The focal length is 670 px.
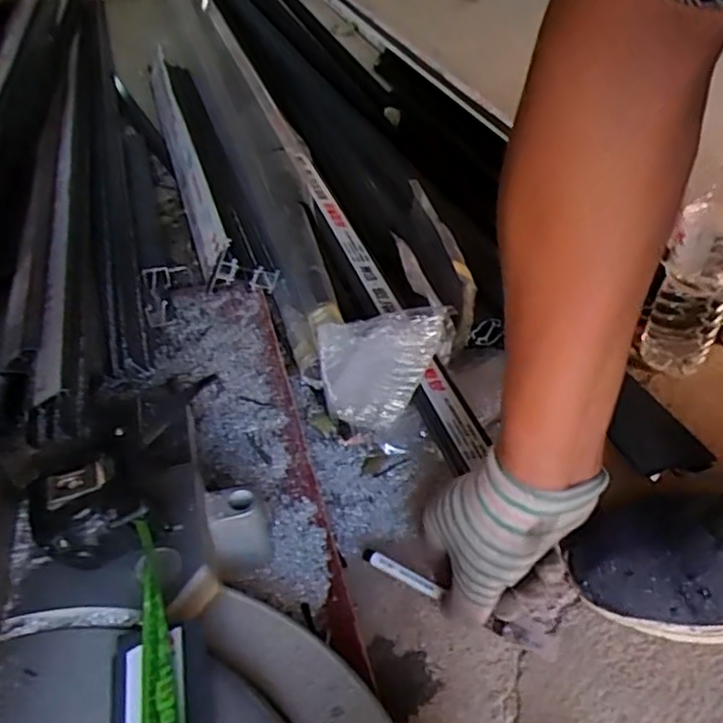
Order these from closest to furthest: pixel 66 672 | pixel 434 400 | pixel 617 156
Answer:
pixel 617 156 → pixel 66 672 → pixel 434 400

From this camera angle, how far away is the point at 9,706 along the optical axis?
1.070 ft

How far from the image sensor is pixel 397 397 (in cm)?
54.3

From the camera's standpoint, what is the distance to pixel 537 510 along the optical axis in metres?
0.375

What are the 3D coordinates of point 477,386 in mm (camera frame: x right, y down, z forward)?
(104, 23, 605)

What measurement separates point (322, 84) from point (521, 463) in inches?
37.68

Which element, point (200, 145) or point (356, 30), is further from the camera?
point (356, 30)

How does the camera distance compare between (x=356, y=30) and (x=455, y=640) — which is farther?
(x=356, y=30)

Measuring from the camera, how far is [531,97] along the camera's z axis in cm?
32.4

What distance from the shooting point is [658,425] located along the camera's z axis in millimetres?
524

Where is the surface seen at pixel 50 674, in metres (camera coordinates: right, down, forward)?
(-0.155, 0.157, 0.338)

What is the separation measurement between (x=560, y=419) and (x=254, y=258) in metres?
0.454

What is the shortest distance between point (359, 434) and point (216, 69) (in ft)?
2.528

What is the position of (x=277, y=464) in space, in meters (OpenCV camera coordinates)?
(-0.067, 0.083, 0.541)

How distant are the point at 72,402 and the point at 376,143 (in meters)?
0.605

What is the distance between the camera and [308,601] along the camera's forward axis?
44.8 cm

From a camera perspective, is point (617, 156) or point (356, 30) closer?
point (617, 156)

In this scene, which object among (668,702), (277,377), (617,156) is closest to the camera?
(617,156)

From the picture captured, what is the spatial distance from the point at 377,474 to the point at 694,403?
0.326 metres

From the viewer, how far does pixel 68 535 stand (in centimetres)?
35.4

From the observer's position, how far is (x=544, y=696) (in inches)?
17.10

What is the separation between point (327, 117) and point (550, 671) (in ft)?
2.695

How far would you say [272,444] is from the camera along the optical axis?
55.6 centimetres
